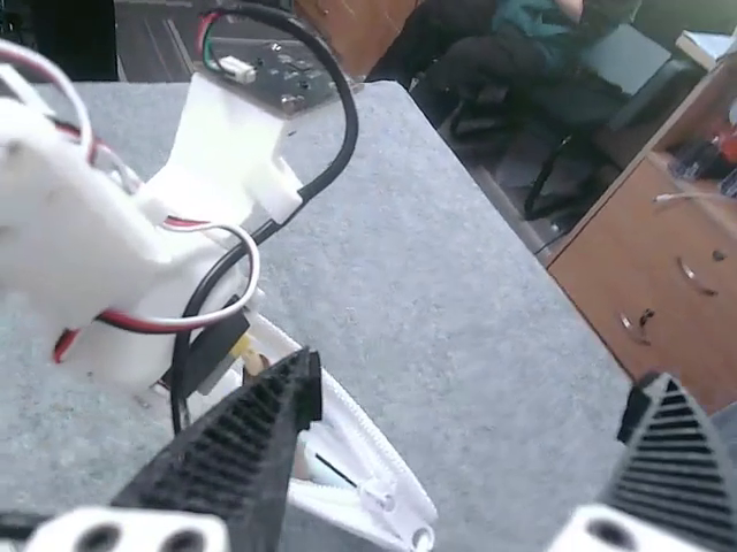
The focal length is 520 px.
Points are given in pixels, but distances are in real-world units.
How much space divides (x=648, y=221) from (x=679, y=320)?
0.670 feet

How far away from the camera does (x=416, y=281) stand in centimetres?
48.6

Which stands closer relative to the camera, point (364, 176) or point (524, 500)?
point (524, 500)

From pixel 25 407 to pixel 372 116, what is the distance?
0.45 m

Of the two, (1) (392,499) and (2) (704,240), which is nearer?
(1) (392,499)

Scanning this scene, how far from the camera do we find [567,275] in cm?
125.2

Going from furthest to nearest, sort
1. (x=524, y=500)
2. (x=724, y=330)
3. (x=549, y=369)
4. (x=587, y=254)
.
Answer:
1. (x=587, y=254)
2. (x=724, y=330)
3. (x=549, y=369)
4. (x=524, y=500)

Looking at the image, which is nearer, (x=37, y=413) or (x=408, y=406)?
(x=37, y=413)

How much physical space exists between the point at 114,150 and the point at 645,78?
1.17 metres

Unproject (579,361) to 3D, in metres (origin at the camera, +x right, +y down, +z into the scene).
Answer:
(0.204, 0.086, 0.489)

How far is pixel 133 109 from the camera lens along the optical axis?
50.2cm

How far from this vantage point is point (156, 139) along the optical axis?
0.49 m

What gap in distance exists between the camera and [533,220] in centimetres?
149.5

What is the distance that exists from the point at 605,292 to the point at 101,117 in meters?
1.06

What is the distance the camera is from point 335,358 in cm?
41.4

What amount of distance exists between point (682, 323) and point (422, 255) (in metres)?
0.78

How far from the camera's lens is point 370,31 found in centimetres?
163.8

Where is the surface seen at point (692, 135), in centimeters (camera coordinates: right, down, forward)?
(65.5, -26.6, 103.8)

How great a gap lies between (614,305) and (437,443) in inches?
35.61

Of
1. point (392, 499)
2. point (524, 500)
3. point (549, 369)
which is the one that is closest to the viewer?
point (392, 499)

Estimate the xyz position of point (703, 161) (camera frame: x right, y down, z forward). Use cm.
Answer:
(66.7, -21.1, 102.4)

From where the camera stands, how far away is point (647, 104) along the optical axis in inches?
47.22

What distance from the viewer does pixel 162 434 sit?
0.34m
